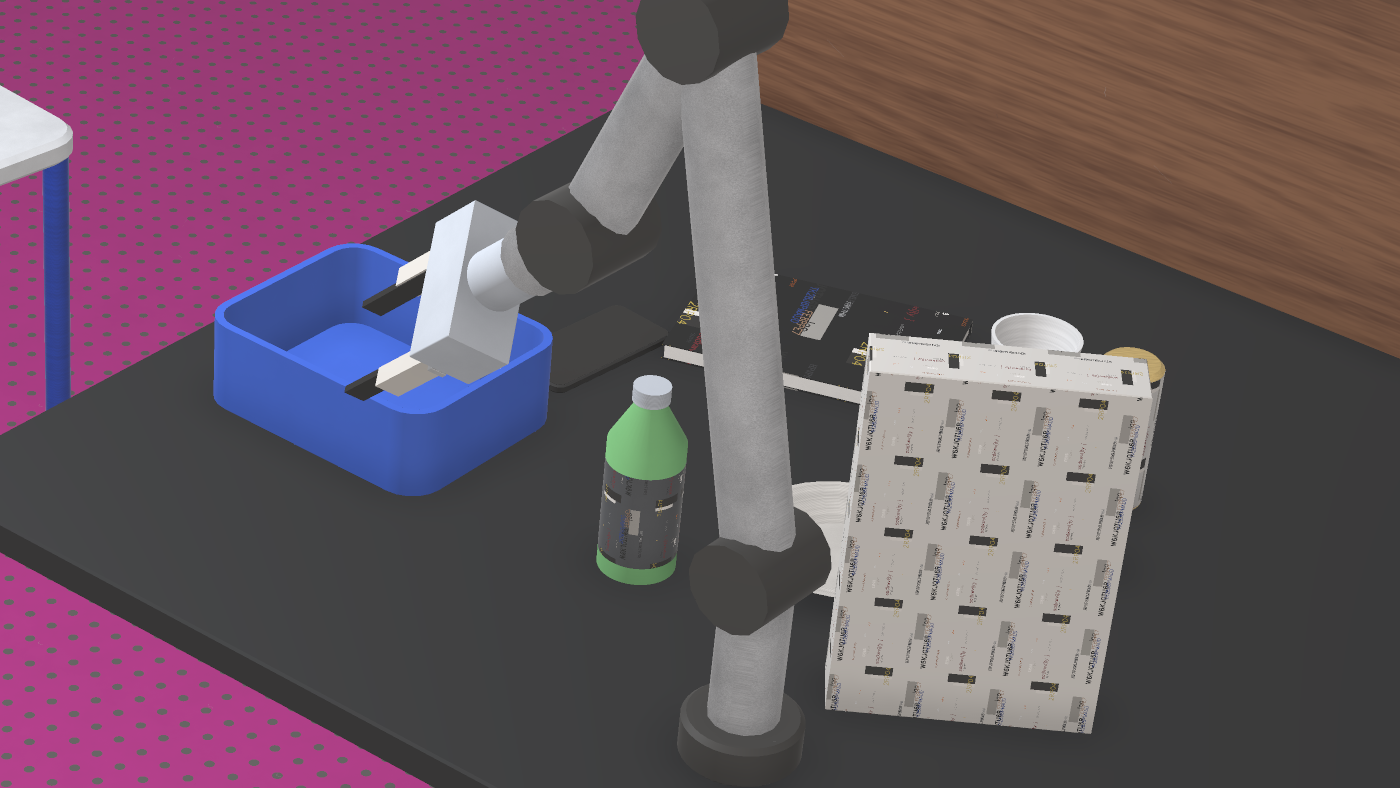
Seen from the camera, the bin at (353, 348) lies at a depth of 2.9 m.
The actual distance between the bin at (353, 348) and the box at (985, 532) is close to 0.7 m.
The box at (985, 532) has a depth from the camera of 2.5 m.
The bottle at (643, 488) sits 2.6 m from the camera.
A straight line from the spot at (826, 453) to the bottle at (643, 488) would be 0.3 m long.
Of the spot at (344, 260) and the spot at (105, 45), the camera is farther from the spot at (105, 45).
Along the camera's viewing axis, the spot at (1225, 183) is 3.1 m out.
